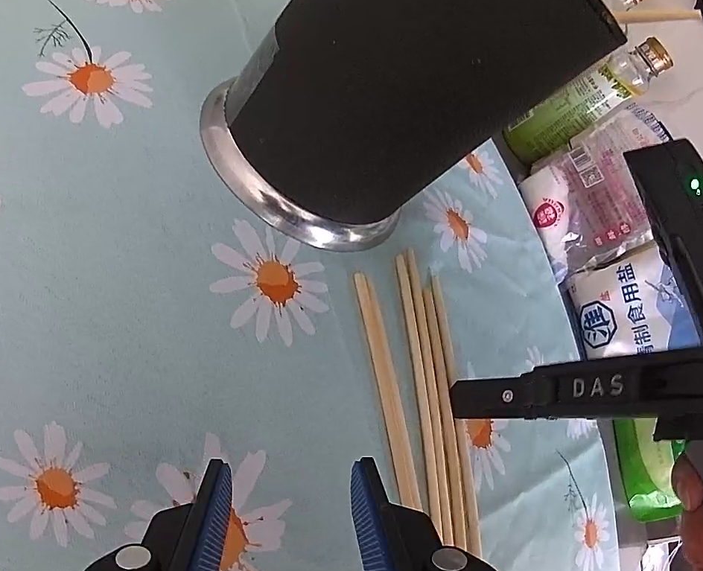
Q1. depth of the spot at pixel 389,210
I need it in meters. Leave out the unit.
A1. 0.223

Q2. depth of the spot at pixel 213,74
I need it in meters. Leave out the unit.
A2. 0.226

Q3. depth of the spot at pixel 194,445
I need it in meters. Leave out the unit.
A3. 0.140

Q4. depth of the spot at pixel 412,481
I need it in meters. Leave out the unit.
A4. 0.187

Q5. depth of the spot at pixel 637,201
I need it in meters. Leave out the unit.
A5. 0.317

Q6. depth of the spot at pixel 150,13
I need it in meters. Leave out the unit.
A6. 0.221

